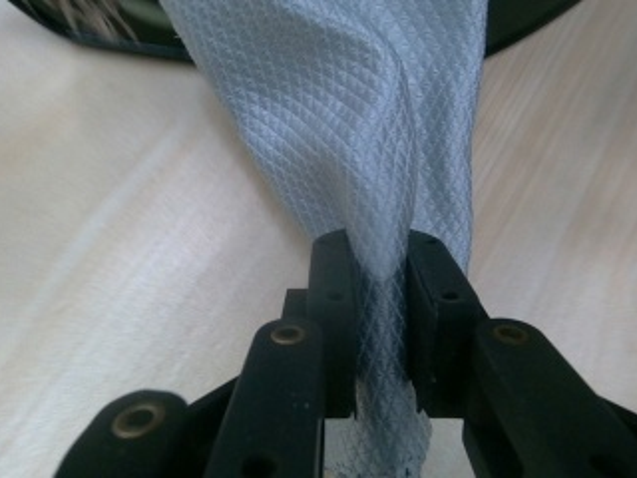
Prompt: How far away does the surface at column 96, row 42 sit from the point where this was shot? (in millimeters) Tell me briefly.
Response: The surface at column 96, row 42 is at a depth of 130 mm.

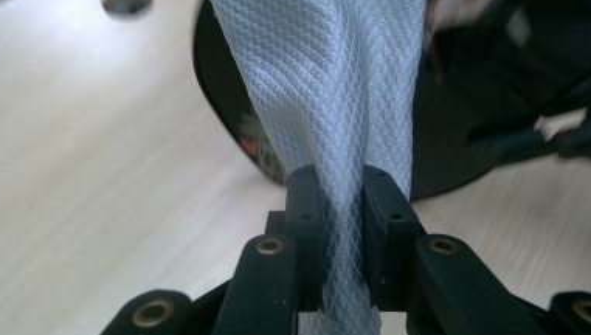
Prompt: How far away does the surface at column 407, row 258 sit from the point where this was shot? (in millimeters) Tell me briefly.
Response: The surface at column 407, row 258 is at a depth of 75 mm.

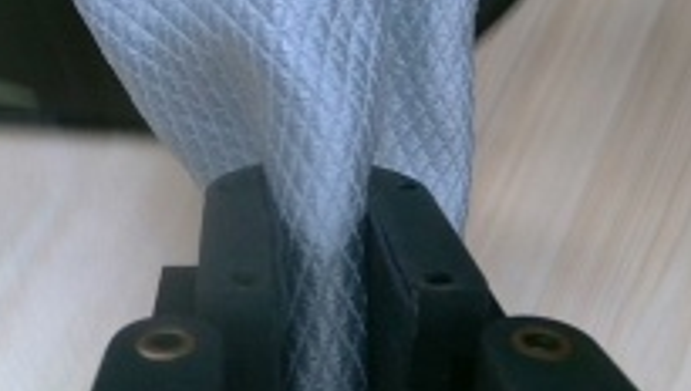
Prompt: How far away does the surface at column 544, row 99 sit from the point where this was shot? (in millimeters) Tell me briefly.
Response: The surface at column 544, row 99 is at a depth of 217 mm.

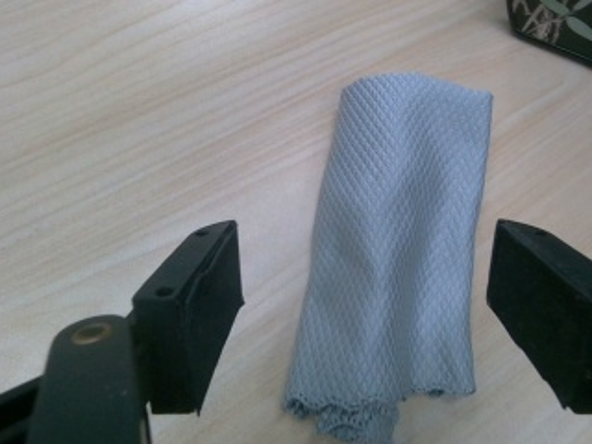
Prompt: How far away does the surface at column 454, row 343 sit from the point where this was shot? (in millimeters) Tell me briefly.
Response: The surface at column 454, row 343 is at a depth of 153 mm.

